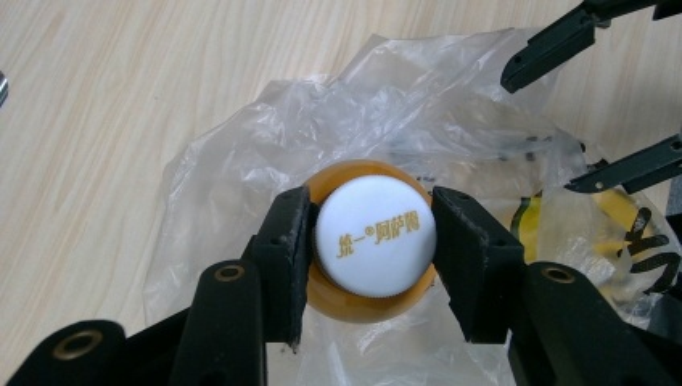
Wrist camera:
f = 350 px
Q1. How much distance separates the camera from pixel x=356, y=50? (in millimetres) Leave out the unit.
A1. 270

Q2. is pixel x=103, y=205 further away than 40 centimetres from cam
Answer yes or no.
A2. No

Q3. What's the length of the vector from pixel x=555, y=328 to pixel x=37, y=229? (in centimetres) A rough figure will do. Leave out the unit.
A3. 31

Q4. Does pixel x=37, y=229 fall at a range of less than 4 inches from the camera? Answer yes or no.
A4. No

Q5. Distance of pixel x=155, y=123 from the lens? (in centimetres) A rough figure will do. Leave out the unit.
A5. 26

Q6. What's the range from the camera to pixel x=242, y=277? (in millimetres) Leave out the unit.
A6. 68

